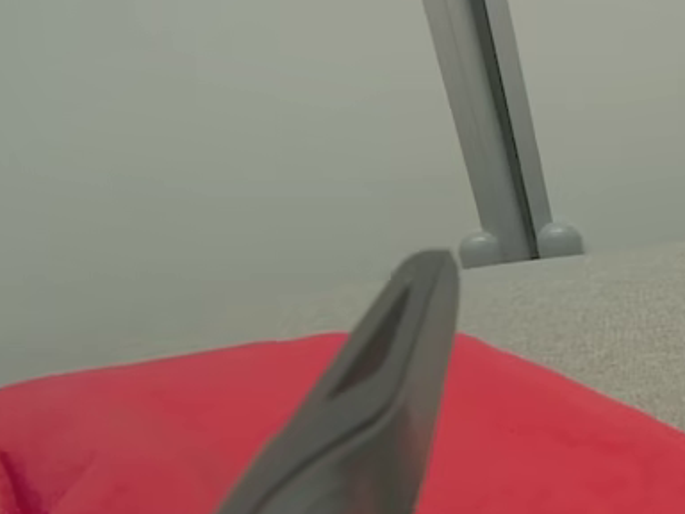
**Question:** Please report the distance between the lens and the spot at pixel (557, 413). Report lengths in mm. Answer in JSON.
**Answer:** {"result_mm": 287}

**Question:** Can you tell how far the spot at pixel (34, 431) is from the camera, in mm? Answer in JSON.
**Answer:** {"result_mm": 324}

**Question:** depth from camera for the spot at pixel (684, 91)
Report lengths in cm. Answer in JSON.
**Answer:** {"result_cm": 67.5}

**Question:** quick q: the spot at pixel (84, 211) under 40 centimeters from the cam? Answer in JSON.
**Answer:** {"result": false}

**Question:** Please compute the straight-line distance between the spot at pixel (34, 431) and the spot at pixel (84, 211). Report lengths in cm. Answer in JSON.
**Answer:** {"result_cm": 59.3}

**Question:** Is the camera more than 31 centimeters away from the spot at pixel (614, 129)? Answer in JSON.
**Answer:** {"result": true}

